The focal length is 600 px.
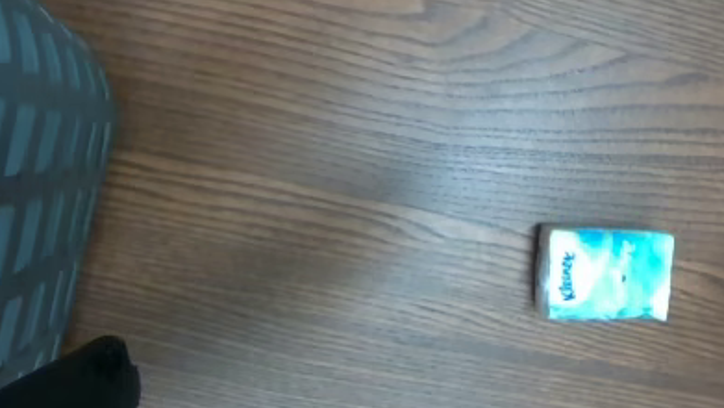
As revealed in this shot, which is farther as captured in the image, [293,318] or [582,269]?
[293,318]

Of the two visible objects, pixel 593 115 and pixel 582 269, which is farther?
pixel 593 115

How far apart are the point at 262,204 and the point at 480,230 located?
0.129m

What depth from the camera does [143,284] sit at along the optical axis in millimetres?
356

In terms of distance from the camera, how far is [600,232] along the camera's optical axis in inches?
13.06

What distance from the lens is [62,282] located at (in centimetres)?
29.1

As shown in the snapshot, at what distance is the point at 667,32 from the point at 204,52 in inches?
11.07

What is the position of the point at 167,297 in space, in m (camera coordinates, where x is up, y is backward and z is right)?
(-0.052, -0.357, -0.108)

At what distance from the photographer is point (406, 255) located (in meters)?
0.359

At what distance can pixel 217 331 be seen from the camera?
1.179 feet

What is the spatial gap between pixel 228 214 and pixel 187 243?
0.091 feet

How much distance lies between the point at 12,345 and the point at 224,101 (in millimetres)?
163

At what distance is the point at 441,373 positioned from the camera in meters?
0.364

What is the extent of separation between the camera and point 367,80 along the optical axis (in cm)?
35.1

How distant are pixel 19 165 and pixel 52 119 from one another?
0.026 metres

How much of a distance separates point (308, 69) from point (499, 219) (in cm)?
14.3

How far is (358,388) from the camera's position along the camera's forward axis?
364 millimetres

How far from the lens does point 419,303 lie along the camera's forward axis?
0.361 meters

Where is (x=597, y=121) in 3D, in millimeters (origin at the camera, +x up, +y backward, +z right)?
(51, -356, 145)

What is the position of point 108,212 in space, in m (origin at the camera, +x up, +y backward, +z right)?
(-0.004, -0.353, -0.139)

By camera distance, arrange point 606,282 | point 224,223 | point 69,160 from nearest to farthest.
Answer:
point 69,160
point 606,282
point 224,223

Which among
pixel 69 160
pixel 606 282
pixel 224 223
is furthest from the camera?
pixel 224 223
